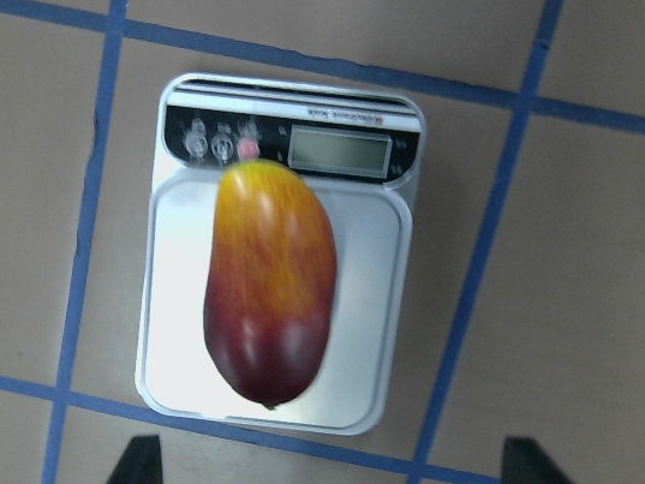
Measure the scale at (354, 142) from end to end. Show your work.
Real span: about 19.4 cm
Endpoints: (259, 424), (296, 83)
Span in pixels = sqrt((296 - 259)^2 + (424 - 83)^2) = 343 px
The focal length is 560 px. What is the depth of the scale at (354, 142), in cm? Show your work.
Depth = focal length * real span / span in pixels = 560 * 19.4 / 343 = 31.7 cm
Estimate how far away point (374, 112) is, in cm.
30.4
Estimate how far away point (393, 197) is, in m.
0.298
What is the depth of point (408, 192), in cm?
31.0
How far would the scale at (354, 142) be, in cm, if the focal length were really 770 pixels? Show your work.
Depth = focal length * real span / span in pixels = 770 * 19.4 / 343 = 43.6 cm
